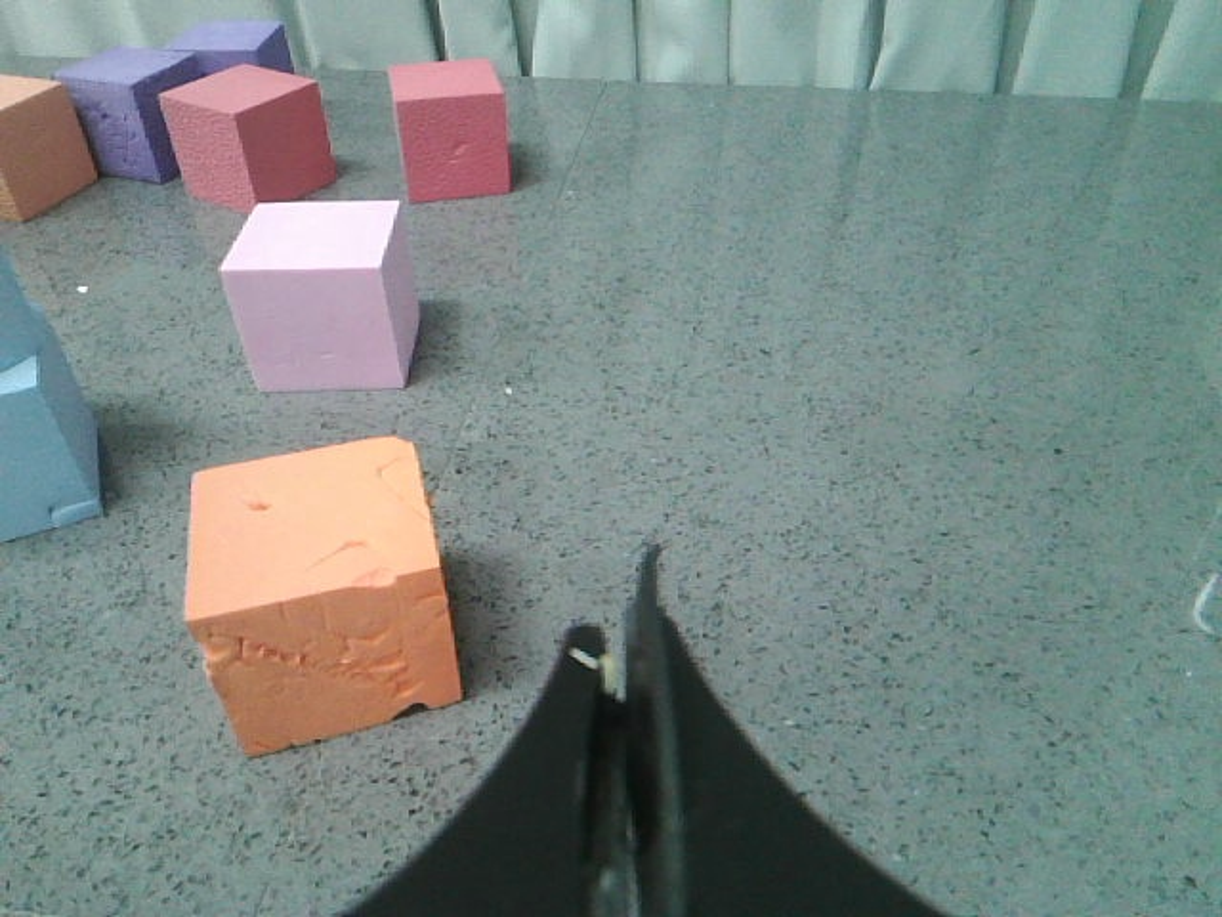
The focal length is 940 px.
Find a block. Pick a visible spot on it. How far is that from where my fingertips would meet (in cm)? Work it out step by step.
Where the fingertips would meet: pixel (629, 694), depth ~ 11.7 cm
Block: pixel (316, 587), depth ~ 24.0 cm
Forward = object depth - fingertip depth = 24.0 - 11.7 = 12.3 cm
Right of the fingertips ~ -7.7 cm
Down from the fingertips ~ 0.7 cm
Straight-line distance = sqrt(forward**2 + right**2 + down**2) = sqrt(12.3**2 + (-7.7)**2 + 0.7**2) = 14.5 cm
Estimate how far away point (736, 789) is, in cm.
7.7
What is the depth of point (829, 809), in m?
0.26
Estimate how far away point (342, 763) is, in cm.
26.7
